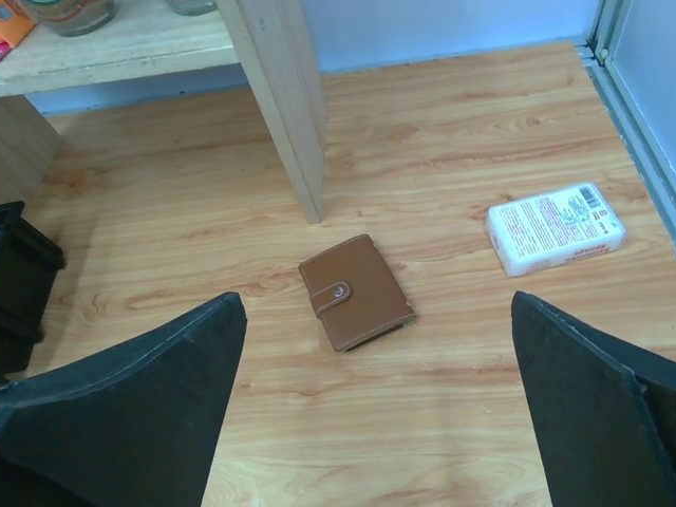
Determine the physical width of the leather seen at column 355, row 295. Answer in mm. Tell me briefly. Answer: Somewhere near 81 millimetres.
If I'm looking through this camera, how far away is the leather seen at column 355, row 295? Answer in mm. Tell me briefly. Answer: Close to 420 millimetres.
